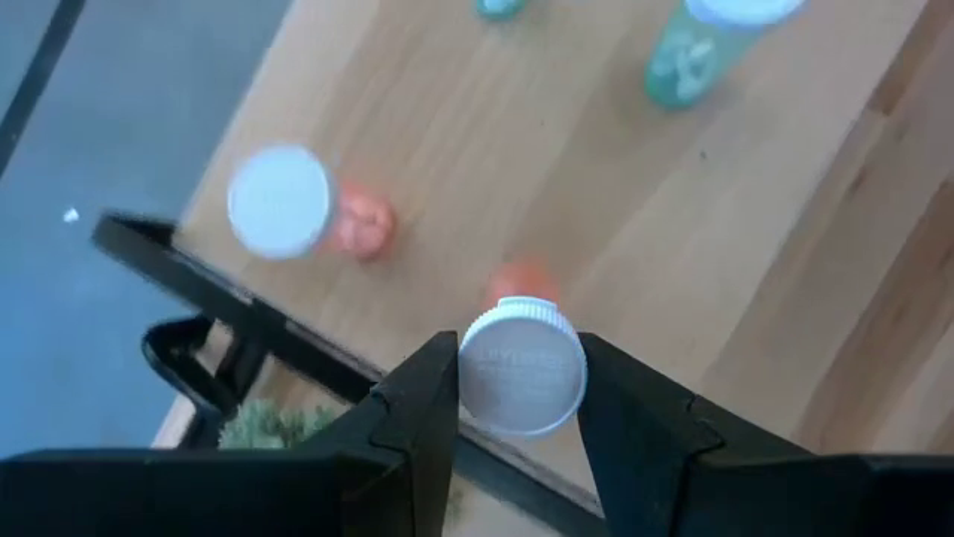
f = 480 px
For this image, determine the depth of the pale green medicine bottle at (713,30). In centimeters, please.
It's about 11.4 centimeters away.

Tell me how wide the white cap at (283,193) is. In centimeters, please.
Close to 2.7 centimeters.

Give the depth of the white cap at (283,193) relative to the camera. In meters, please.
I'd say 0.114 meters.

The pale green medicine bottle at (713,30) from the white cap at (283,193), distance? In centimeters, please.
About 10.9 centimeters.

